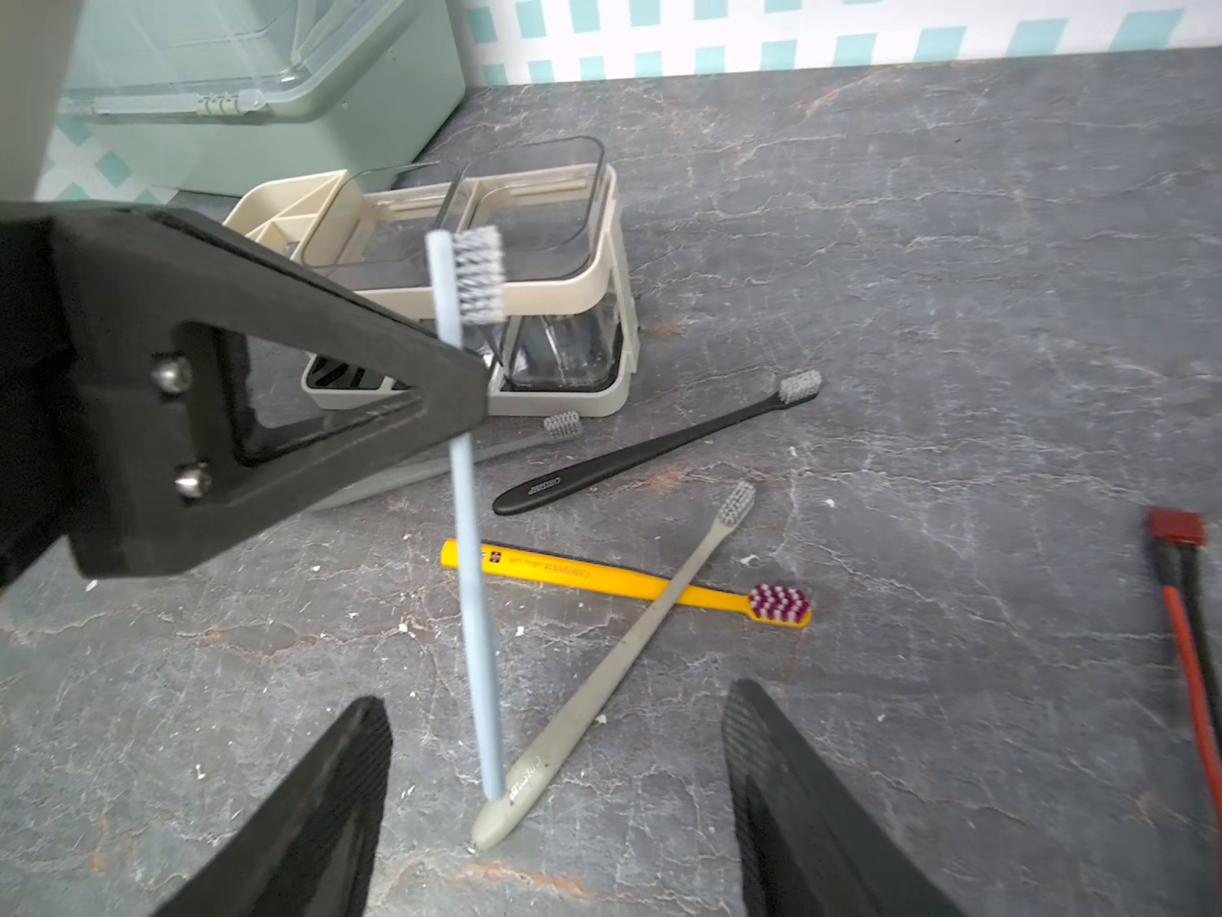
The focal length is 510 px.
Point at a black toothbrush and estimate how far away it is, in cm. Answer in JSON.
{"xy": [800, 387], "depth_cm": 26.6}
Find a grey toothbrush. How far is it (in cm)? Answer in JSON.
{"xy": [560, 428], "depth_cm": 29.8}
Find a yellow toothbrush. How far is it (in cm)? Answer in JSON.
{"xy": [780, 606], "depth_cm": 21.5}
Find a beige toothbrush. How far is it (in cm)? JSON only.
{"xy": [545, 756], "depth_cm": 22.0}
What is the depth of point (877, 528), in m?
0.236
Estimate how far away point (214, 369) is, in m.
0.109
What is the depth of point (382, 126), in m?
0.459
